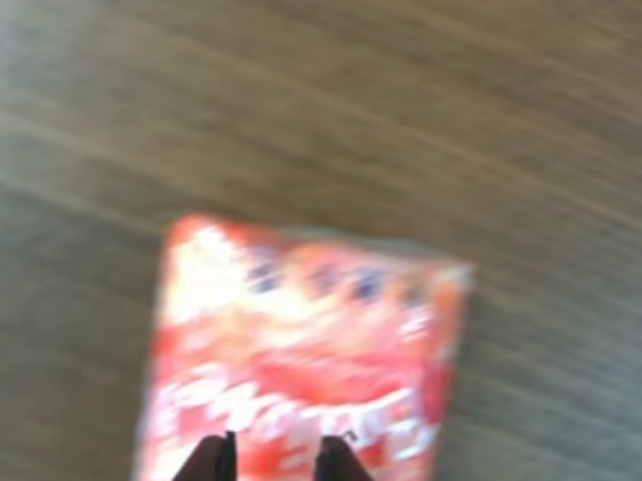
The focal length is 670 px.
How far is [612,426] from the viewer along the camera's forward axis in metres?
0.15

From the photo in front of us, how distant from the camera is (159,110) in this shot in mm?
135

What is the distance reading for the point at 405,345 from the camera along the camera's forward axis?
0.12 m

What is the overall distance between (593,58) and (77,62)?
109mm

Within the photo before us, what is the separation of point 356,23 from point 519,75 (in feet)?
0.12

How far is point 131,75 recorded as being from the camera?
0.13m

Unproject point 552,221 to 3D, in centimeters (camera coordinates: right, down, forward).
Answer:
(5.0, -0.4, 14.9)

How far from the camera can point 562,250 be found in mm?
150

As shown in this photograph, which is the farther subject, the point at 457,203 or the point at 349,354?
the point at 457,203

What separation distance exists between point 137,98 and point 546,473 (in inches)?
4.77

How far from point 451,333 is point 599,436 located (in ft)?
0.14

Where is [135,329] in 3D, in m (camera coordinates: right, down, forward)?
(-0.039, 0.019, 0.138)

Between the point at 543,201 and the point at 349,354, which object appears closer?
the point at 349,354

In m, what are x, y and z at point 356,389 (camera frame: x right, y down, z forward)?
(0.006, 0.027, 0.122)

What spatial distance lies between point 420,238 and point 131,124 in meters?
0.07

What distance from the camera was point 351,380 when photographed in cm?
12.2

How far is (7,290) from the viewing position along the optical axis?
5.27 inches

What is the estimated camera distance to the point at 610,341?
0.503 ft

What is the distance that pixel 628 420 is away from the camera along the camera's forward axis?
156 mm
